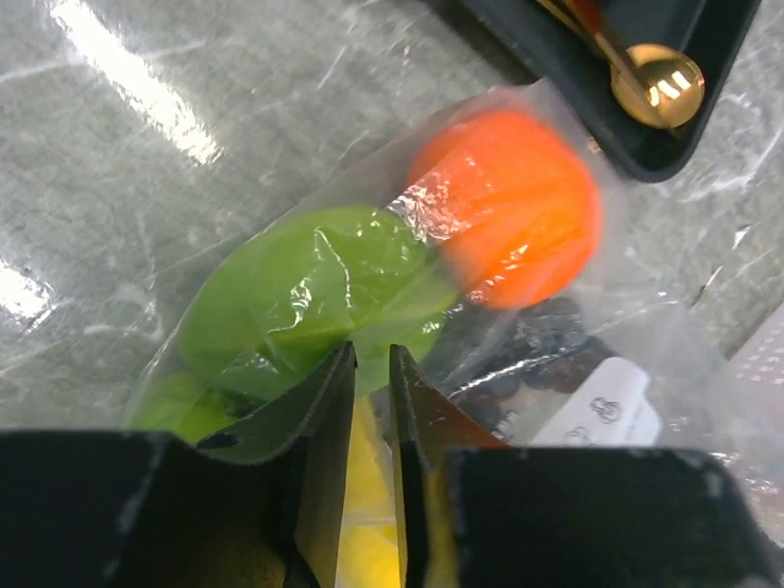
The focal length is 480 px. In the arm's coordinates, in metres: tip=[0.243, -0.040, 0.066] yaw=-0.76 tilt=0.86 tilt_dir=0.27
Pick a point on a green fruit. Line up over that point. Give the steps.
Green fruit: at (333, 275)
Spot straight below the gripper: (370, 353)
Error right in the image ≈ -0.011 m
Error up in the image ≈ 0.025 m
Image right, in the arm's axes = (cos(yaw), sin(yaw)) = (cos(-0.76), sin(-0.76)) = (0.725, -0.689)
Image up, in the arm's axes = (-sin(yaw), cos(yaw)) = (0.689, 0.725)
Move = error right × image right + error up × image up = -0.011 × (0.725, -0.689) + 0.025 × (0.689, 0.725) = (0.009, 0.026) m
Goal = tip + move = (0.243, -0.040) + (0.009, 0.026) = (0.252, -0.014) m
Length of the move = √(0.009² + 0.026²) = 0.028 m
Lined up before moving (within 0.02 m)? 0.028 ≥ 0.02, so no
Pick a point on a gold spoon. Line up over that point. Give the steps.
Gold spoon: at (674, 76)
Spot straight below the gripper: (370, 353)
Error right in the image ≈ 0.192 m
Error up in the image ≈ 0.115 m
Image right, in the arm's axes = (cos(yaw), sin(yaw)) = (cos(-0.76), sin(-0.76)) = (0.725, -0.689)
Image up, in the arm's axes = (-sin(yaw), cos(yaw)) = (0.689, 0.725)
Move = error right × image right + error up × image up = 0.192 × (0.725, -0.689) + 0.115 × (0.689, 0.725) = (0.218, -0.049) m
Goal = tip + move = (0.243, -0.040) + (0.218, -0.049) = (0.461, -0.089) m
Length of the move = √(0.218² + (-0.049)²) = 0.223 m
Lined up before moving (within 0.02 m)? 0.223 ≥ 0.02, so no
